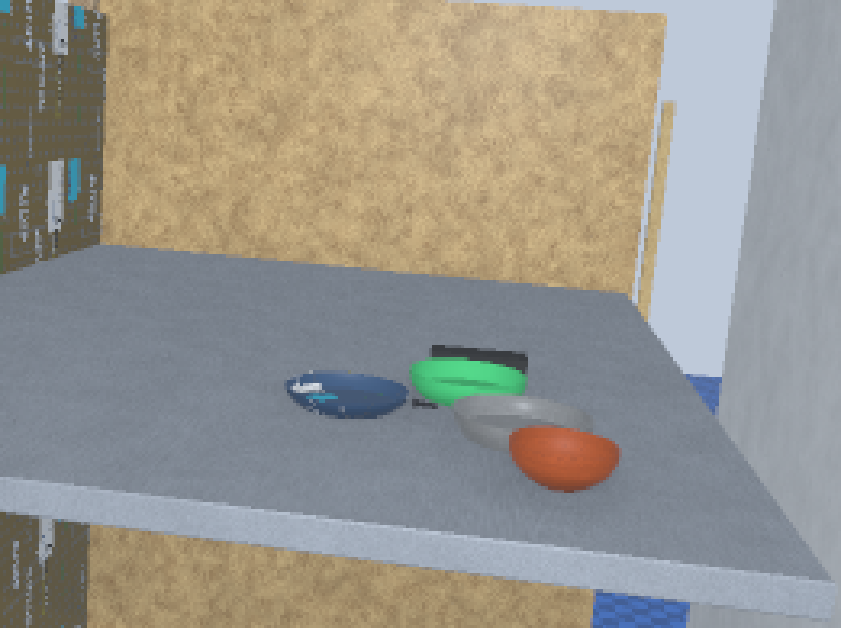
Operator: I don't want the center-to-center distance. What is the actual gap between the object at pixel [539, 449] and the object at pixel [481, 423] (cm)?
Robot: 2.0
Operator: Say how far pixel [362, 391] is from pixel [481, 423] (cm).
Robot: 19.4
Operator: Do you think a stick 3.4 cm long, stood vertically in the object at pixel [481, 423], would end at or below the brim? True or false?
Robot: false
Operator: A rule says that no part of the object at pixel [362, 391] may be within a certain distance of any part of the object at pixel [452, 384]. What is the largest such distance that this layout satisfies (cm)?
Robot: 2.3
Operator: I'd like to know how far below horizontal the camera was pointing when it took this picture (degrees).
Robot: 10
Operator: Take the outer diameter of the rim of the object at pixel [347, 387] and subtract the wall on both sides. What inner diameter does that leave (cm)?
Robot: 12.8
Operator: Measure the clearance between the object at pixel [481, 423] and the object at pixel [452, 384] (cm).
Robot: 1.1
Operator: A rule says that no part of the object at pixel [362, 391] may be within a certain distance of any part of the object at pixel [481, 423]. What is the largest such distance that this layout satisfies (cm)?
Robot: 5.0
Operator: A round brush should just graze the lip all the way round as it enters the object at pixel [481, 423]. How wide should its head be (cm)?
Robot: 13.3
